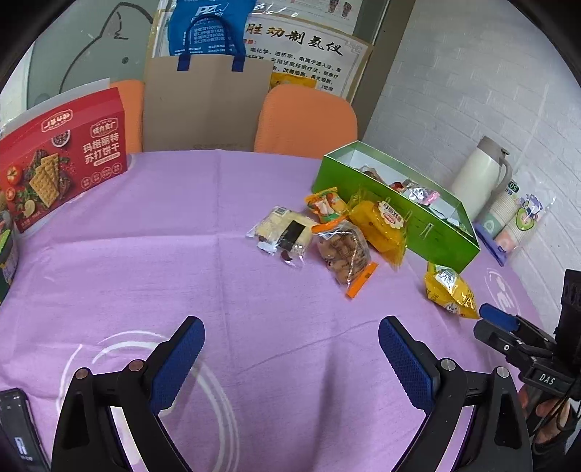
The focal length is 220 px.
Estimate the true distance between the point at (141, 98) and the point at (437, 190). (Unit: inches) About 35 in apart.
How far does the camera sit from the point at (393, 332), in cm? The point at (393, 332) sits about 9 cm away.
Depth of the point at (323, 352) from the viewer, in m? 0.17 m.
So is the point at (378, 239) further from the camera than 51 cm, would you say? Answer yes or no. No.
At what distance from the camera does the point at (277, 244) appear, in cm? Its depth is about 23 cm.
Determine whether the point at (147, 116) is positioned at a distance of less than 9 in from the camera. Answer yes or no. No.
